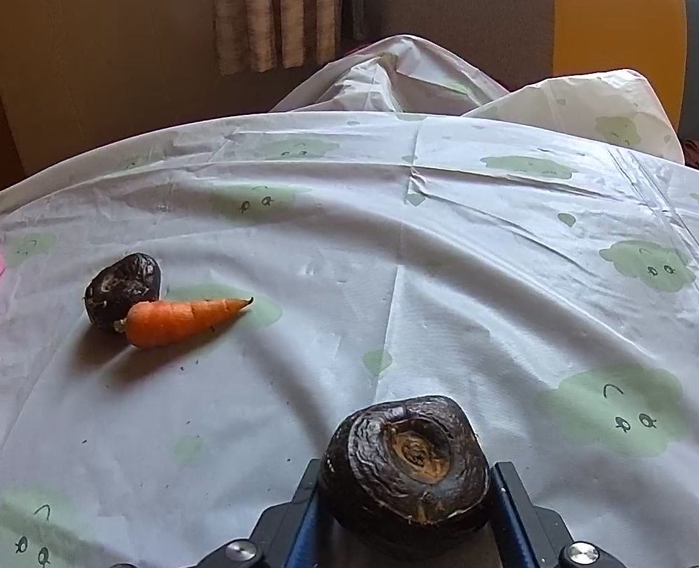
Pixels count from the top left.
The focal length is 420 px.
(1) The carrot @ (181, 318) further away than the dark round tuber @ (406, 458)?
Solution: Yes
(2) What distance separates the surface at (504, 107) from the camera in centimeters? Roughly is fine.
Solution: Approximately 48 cm
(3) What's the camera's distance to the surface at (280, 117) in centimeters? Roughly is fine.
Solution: Approximately 39 cm
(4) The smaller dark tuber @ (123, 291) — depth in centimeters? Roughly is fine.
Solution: Approximately 18 cm
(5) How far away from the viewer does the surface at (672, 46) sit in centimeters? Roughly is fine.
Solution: Approximately 70 cm
